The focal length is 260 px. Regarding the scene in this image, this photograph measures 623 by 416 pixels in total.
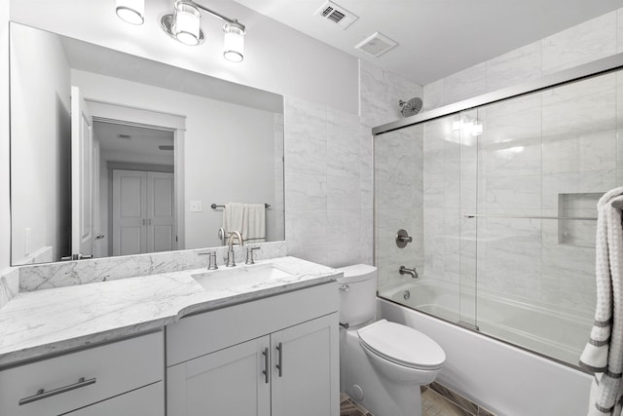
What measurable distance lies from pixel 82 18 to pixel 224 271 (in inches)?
50.7

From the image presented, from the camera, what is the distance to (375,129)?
2.22 m

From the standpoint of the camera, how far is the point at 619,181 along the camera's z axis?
1.42 m

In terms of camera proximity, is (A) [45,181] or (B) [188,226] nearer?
(A) [45,181]

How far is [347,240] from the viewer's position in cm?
206

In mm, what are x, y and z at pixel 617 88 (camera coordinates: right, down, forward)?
(1478, -578, 1277)

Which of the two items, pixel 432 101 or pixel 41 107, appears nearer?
pixel 41 107

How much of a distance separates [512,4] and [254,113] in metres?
1.68

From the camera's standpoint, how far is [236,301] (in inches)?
39.4

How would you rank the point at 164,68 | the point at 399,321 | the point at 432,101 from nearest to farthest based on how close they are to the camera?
the point at 164,68, the point at 399,321, the point at 432,101

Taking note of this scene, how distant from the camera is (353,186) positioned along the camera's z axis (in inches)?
83.1

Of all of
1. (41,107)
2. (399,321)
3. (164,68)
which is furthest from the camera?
(399,321)

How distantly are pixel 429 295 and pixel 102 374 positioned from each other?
7.01ft

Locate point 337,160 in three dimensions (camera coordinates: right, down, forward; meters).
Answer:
(0.20, -0.36, 2.00)

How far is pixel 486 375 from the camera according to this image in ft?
5.09

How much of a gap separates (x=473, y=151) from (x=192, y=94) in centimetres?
202

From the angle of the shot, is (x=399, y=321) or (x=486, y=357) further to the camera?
(x=399, y=321)

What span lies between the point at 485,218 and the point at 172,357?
7.29 ft

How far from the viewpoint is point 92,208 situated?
1.20 meters

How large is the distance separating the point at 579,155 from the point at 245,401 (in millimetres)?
2272

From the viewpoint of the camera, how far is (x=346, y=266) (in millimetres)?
2029

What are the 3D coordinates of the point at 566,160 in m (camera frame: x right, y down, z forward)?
(1.64, -0.31, 1.71)

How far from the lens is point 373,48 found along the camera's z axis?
2006 mm
